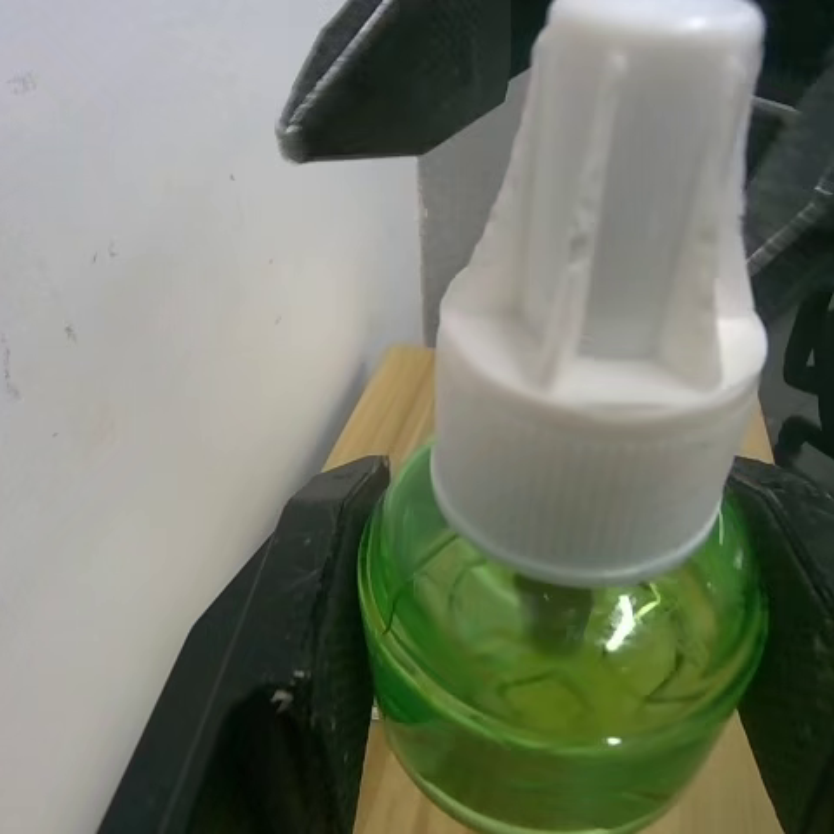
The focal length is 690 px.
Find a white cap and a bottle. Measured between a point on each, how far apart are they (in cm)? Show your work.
White cap: pixel (600, 343), depth: about 5.5 cm
Bottle: pixel (562, 600), depth: about 6.2 cm
Offset in the image plane: about 2.3 cm
Depth offset = 6.2 - 5.5 = 0.7 cm
Straight-line distance = sqrt(offset in the image plane^2 + depth offset^2) = sqrt(2.3^2 + 0.7^2) = 2.4 cm
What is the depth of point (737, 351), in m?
0.06
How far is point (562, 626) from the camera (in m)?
0.06
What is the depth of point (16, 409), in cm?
25.7
